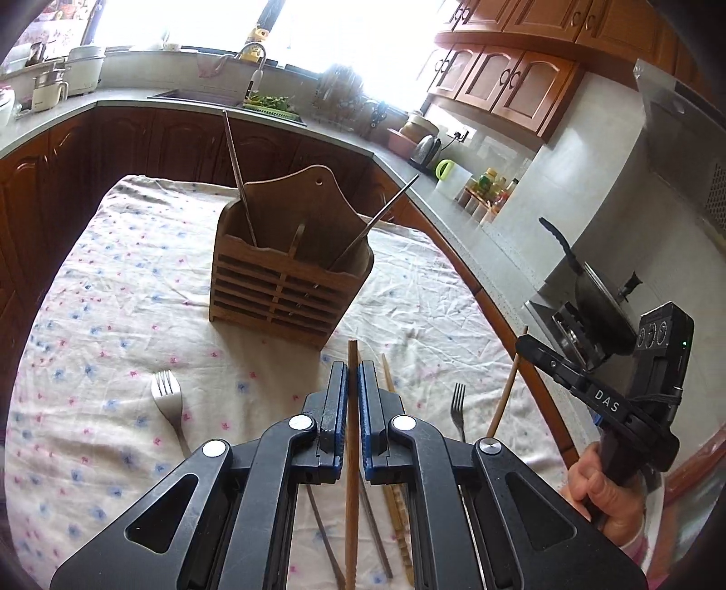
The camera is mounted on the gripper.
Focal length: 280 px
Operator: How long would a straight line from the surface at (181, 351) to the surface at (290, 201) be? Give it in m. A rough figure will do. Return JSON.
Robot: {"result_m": 0.19}
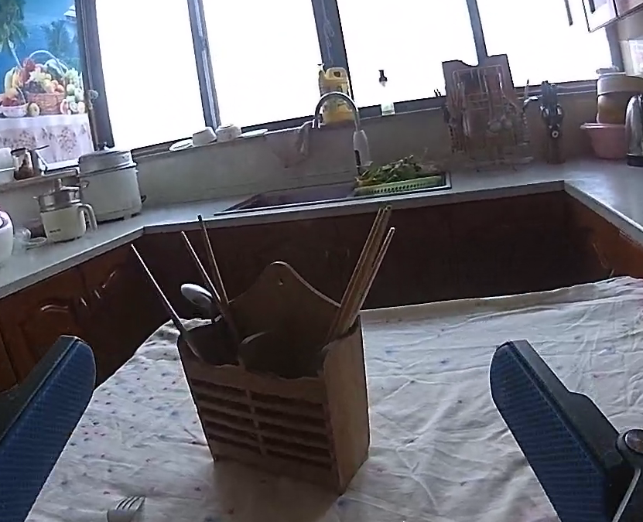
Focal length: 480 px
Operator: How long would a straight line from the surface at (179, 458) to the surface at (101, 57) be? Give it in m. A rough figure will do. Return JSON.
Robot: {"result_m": 2.52}
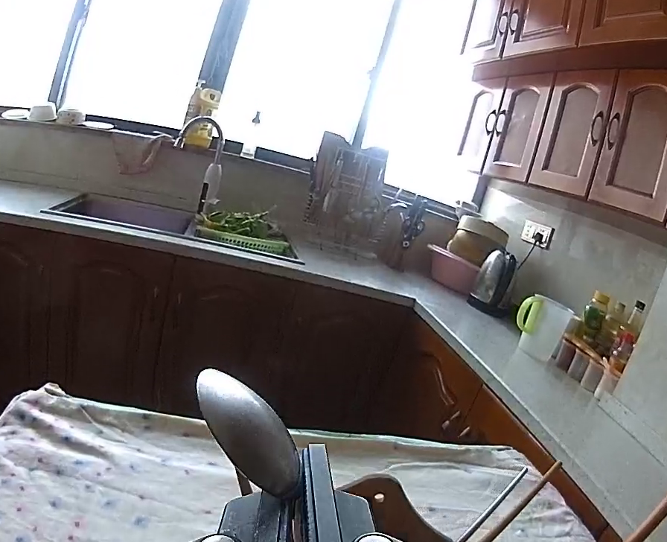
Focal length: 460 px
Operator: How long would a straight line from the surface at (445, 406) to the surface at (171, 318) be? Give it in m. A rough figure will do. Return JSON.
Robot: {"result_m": 0.79}
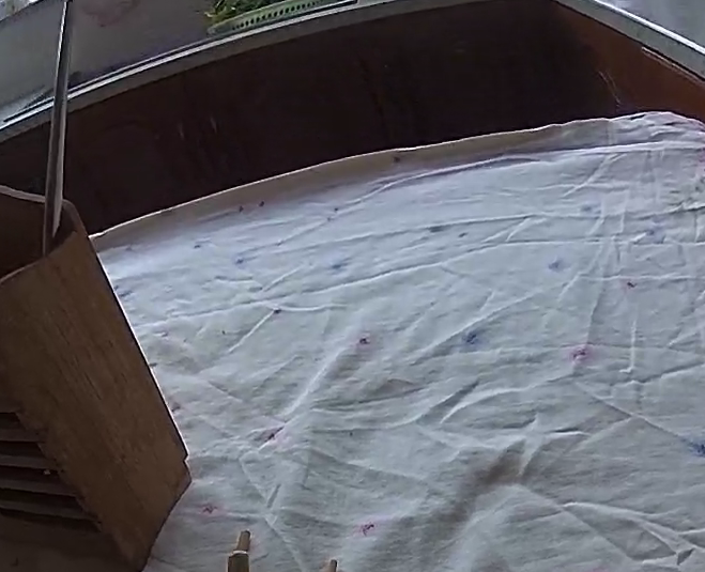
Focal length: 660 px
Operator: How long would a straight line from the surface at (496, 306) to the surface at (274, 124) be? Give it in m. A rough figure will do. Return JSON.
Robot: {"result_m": 1.01}
